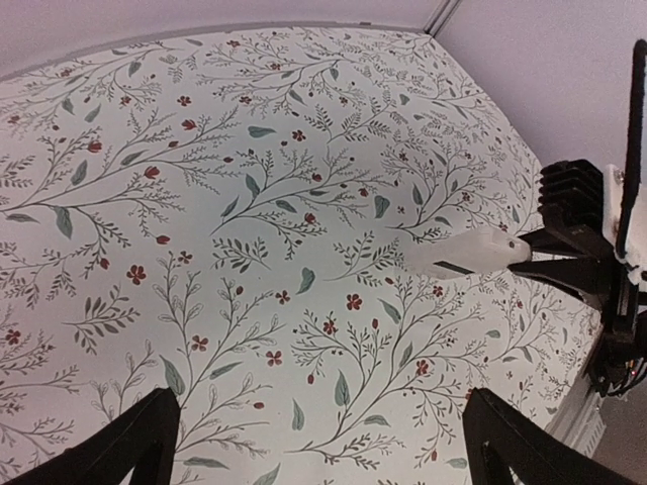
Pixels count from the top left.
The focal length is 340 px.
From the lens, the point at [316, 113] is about 418 millimeters away.
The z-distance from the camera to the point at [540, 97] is 587 millimeters.
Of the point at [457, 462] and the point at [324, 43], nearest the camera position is the point at [457, 462].
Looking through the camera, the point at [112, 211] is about 276 millimeters away.
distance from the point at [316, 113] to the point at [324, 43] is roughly 182 millimeters
